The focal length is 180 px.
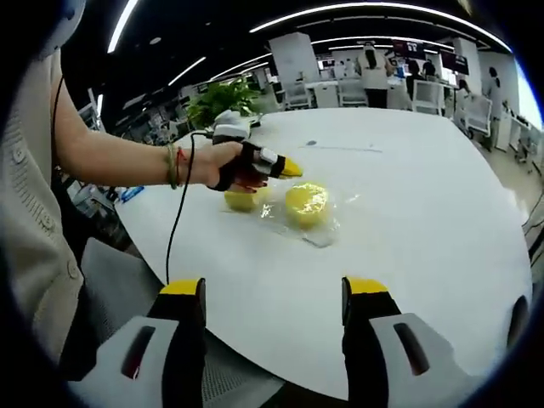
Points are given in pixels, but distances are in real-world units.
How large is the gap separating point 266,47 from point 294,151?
5688 mm

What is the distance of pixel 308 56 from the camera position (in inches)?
153.90

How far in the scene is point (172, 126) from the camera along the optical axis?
4.491 metres

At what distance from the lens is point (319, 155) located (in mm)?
528

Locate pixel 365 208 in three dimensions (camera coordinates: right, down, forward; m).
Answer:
(0.179, 0.013, 0.315)

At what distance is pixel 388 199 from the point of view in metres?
0.313

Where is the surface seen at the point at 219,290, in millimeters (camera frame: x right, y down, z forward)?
(-89, 148, 265)

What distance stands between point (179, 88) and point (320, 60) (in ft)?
14.649

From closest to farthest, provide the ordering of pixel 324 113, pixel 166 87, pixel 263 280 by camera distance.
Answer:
pixel 263 280, pixel 324 113, pixel 166 87

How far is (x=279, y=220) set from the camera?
35.9 centimetres

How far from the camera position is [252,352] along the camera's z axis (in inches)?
6.83

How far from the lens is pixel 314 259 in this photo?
0.876 feet

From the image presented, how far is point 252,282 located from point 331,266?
12.5cm

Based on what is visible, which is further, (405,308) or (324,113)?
(324,113)

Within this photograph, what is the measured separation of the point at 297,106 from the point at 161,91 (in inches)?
177.52

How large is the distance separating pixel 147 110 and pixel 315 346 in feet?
21.303

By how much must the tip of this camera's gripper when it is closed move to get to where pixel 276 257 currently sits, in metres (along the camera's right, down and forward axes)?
(-0.006, 0.039, 0.162)

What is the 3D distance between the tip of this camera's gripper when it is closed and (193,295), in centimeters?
7.2

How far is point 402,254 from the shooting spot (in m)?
0.218

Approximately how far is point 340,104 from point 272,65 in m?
3.238

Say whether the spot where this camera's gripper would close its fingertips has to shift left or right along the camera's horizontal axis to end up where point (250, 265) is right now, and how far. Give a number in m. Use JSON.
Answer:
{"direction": "left", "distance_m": 0.050}

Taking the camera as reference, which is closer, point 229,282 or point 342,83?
point 229,282

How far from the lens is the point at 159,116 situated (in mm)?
4469

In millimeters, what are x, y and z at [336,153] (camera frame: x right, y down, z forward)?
(192, -147, 510)

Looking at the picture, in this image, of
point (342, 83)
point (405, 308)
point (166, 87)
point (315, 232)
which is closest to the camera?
point (405, 308)

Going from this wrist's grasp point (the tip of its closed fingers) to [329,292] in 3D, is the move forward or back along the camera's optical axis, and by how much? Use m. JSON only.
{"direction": "forward", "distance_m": 0.090}

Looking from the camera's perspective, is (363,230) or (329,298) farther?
(363,230)
